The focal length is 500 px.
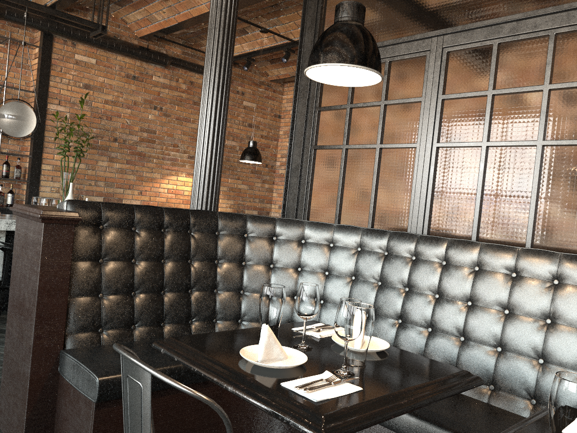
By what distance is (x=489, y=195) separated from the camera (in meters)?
2.90

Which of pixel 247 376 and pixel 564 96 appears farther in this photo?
pixel 564 96

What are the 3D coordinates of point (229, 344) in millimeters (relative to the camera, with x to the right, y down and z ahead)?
(-219, 471, 1843)

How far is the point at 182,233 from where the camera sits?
2901mm

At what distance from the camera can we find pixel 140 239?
8.89ft

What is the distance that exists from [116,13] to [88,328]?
5.71 m

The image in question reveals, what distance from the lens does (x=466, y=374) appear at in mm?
1800

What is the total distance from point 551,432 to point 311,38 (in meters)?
3.50

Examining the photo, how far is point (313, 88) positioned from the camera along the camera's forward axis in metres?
3.96

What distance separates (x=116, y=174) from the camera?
7.21 meters

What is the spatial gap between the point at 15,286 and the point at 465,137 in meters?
2.63

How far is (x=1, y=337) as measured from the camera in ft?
13.1

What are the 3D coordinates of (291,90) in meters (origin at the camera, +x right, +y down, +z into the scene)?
(0.05, -2.30, 9.12)

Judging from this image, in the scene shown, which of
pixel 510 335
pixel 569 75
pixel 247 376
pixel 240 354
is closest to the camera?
pixel 247 376

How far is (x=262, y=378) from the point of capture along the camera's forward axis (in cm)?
152

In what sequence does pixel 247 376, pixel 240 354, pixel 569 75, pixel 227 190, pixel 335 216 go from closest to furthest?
1. pixel 247 376
2. pixel 240 354
3. pixel 569 75
4. pixel 335 216
5. pixel 227 190

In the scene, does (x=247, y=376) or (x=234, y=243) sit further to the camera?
(x=234, y=243)

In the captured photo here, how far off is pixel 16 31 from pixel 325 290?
5.91 metres

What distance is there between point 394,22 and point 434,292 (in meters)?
1.95

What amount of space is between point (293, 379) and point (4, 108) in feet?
14.5

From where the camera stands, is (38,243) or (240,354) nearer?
(240,354)

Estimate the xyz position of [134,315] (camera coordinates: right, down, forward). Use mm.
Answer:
(-815, 523, 2642)

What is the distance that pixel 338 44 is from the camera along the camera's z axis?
172 cm
